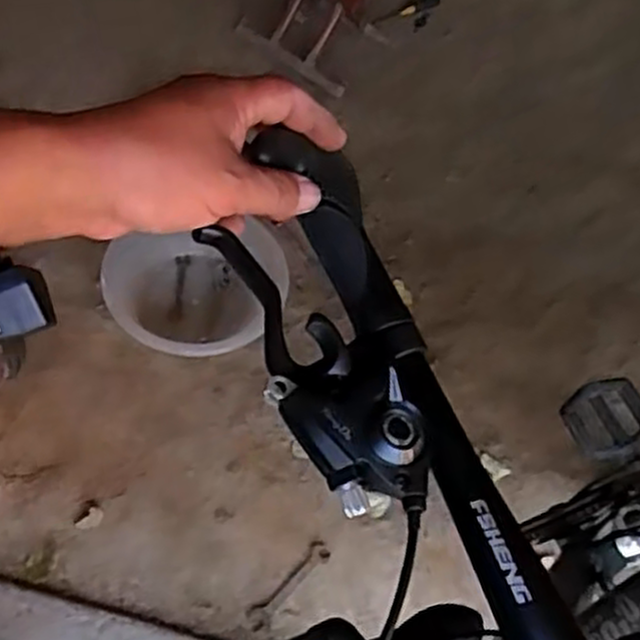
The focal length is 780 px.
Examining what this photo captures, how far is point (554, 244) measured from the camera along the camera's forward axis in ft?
5.24

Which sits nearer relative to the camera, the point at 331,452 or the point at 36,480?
the point at 331,452

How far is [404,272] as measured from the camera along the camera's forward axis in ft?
5.25

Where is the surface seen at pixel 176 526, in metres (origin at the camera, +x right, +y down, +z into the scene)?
(-0.242, 0.349, 1.297)

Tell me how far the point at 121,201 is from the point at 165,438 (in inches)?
42.57

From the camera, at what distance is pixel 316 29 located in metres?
1.92

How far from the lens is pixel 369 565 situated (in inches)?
50.66

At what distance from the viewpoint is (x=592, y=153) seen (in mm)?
1723

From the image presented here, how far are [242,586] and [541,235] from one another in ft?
2.90

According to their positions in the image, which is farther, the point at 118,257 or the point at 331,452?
the point at 118,257

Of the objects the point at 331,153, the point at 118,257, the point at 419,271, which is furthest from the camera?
the point at 419,271

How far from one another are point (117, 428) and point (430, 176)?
0.82 meters

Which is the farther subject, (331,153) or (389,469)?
(331,153)

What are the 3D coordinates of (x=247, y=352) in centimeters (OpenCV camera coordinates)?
(-13.7, 6.1, 145.8)

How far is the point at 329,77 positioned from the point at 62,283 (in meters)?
0.73

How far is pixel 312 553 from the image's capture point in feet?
4.25

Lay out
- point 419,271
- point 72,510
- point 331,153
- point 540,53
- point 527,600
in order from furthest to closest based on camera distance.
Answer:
point 540,53 > point 419,271 > point 72,510 > point 331,153 > point 527,600

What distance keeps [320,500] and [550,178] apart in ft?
2.76

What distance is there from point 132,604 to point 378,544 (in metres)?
0.41

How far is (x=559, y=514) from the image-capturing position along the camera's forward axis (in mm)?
1042

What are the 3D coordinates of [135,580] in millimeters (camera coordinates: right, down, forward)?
(-297, 420, 1232)

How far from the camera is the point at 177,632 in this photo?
1199 mm

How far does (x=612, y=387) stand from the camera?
3.162 feet
